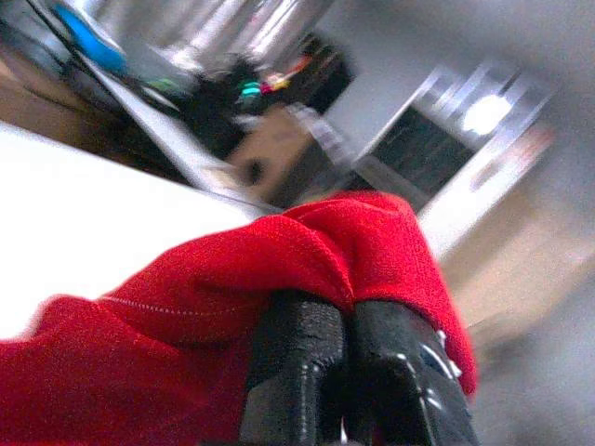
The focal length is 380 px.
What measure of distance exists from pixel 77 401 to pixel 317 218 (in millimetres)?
71

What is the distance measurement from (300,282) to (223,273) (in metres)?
0.02

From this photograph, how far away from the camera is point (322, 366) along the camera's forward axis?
59 millimetres

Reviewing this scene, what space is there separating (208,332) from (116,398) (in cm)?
2.9

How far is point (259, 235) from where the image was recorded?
0.08m

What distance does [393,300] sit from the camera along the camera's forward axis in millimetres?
69

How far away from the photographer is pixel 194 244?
91mm

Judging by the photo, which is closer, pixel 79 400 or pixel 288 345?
pixel 288 345

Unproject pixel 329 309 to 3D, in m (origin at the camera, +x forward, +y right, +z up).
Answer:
(0.068, 0.005, -0.015)

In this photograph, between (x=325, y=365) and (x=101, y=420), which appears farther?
(x=101, y=420)

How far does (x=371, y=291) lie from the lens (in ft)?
0.23

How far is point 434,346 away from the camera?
0.06 m

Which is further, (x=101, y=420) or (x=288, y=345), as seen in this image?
(x=101, y=420)

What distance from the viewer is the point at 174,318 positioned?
3.35 inches

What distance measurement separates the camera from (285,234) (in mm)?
75

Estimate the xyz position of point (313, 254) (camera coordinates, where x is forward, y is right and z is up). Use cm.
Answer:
(7.2, 0.2, -0.6)

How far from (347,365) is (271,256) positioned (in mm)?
25

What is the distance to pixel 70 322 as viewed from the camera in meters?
0.09

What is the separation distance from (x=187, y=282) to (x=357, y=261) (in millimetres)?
38

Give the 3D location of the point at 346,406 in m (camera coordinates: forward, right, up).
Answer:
(0.062, 0.007, -0.030)
